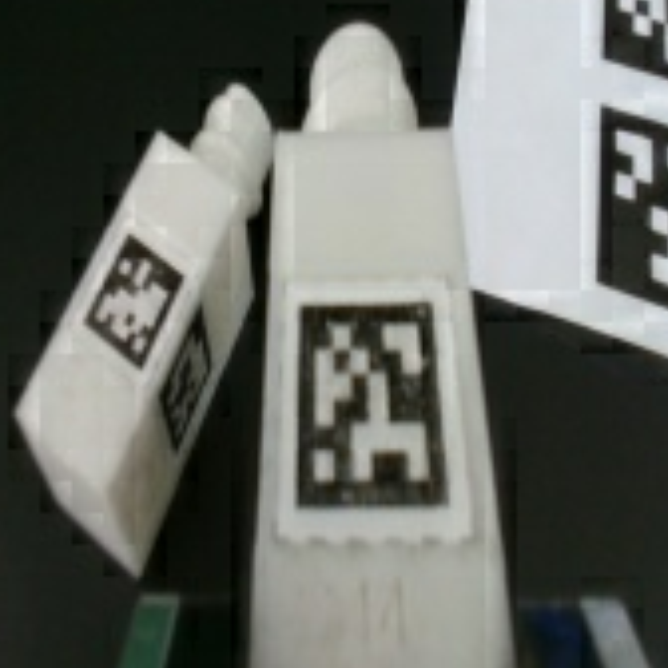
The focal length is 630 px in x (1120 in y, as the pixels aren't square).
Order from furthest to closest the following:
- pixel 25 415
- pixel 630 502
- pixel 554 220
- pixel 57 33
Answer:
pixel 57 33 > pixel 554 220 > pixel 630 502 > pixel 25 415

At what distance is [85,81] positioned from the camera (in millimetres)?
243

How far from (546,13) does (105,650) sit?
0.678 ft

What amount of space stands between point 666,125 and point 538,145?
0.048 m

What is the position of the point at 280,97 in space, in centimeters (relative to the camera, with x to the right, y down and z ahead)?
(-2.1, -5.1, 23.9)

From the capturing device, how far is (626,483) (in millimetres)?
188

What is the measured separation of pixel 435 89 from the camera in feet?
0.787

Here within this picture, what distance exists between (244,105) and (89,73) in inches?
3.15

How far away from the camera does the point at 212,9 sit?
0.838 feet

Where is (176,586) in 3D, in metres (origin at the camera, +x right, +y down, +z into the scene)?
(-0.045, 0.041, 0.181)

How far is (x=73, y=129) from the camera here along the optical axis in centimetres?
23.5

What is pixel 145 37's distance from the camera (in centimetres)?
25.1

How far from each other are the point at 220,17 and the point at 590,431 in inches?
6.49

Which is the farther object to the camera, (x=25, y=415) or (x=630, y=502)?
(x=630, y=502)

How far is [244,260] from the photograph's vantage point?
19.8cm

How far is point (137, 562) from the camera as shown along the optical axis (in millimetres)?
178

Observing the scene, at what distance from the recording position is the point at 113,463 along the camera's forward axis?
0.159m

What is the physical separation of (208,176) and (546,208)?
0.384ft

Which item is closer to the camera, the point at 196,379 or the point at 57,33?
the point at 196,379

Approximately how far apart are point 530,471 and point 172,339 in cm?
10.7

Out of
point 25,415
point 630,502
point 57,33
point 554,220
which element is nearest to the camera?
point 25,415

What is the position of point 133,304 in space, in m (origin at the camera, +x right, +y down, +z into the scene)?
(-0.056, -0.005, 0.174)

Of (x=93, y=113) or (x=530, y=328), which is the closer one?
(x=530, y=328)
